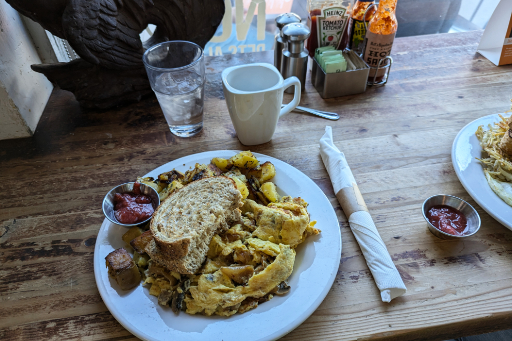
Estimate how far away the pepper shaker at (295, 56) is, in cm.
61.0
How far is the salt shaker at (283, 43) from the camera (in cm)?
63.2
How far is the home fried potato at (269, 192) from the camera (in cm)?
42.0
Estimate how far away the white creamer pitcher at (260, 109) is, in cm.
49.6
